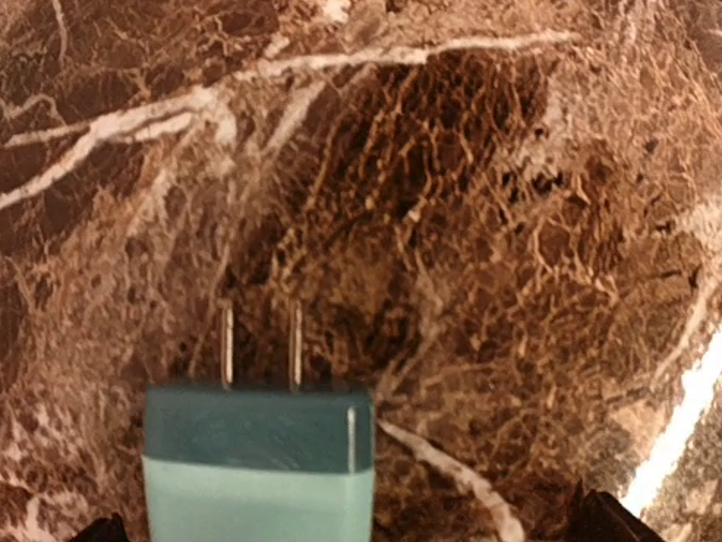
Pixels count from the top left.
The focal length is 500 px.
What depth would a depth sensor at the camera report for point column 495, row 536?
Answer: approximately 9.9 cm
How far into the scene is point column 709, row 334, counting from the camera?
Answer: approximately 10.3 cm
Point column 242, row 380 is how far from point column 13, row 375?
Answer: approximately 6.3 cm
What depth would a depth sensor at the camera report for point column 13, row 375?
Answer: approximately 10.5 cm
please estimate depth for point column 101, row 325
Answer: approximately 10.6 cm
